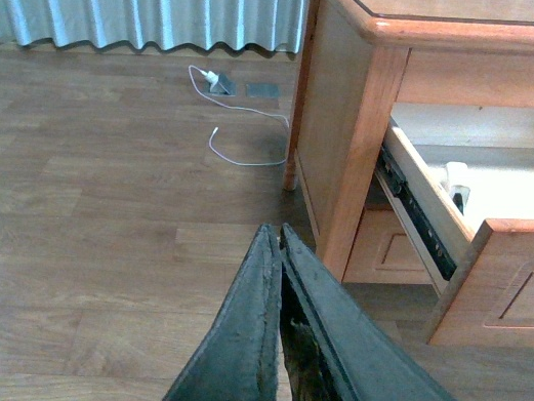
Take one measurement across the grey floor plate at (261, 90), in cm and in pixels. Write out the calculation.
Real size ≈ 11.1 cm
Edge pixels: (247, 90), (278, 90)
Size in the image = 278 - 247 = 31 px
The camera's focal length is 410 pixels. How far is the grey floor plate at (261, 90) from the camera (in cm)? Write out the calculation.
Depth = focal length · real size / size in the image = 410 · 11.1 / 31 = 146.8 cm
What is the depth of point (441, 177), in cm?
51.1
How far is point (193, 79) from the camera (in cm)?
153.0
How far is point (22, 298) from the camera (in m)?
0.714
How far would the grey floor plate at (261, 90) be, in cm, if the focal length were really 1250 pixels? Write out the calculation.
Depth = focal length · real size / size in the image = 1250 · 11.1 / 31 = 447.6 cm
